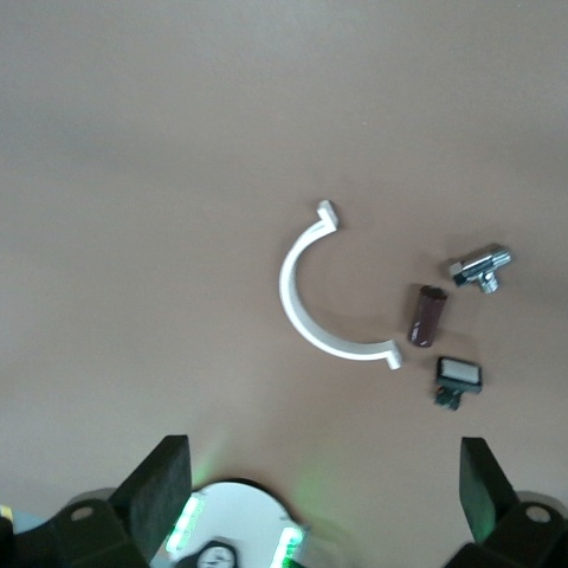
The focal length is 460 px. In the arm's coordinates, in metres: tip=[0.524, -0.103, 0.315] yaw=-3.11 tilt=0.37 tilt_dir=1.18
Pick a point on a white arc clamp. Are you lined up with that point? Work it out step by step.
White arc clamp: pixel (341, 348)
Spot straight below the gripper: (393, 216)
Offset right in the picture ≈ -0.055 m
Offset up in the picture ≈ -0.149 m
Picture right, in the arm's axes = (cos(yaw), sin(yaw)) = (cos(-3.11), sin(-3.11)) = (-1.000, -0.032)
Picture up, in the arm's axes = (-sin(yaw), cos(yaw)) = (0.032, -1.000)
Move = offset right × picture right + offset up × picture up = -0.055 × (-1.000, -0.032) + (-0.149) × (0.032, -1.000) = (0.050, 0.151) m
New position = tip + move = (0.524, -0.103) + (0.050, 0.151) = (0.574, 0.048) m
Distance to move = √(0.050² + 0.151²) = 0.159 m
Lined up (within 0.02 m)? 0.159 ≥ 0.02, so no
